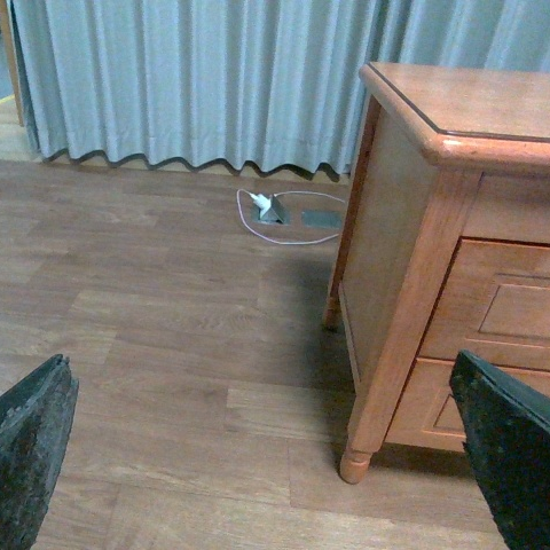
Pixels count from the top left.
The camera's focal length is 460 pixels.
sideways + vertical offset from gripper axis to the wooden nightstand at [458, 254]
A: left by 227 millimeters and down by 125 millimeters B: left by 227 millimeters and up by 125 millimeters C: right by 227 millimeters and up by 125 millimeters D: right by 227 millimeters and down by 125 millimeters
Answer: D
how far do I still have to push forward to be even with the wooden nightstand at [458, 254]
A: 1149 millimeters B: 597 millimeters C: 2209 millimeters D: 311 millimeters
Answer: D
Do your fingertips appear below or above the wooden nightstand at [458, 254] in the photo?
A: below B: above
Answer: A
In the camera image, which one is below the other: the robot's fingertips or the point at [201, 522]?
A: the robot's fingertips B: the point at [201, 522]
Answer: B
